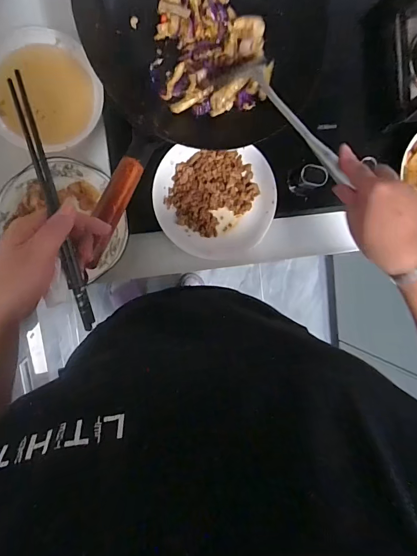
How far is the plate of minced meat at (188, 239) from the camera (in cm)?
61.0
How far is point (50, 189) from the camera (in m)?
0.345
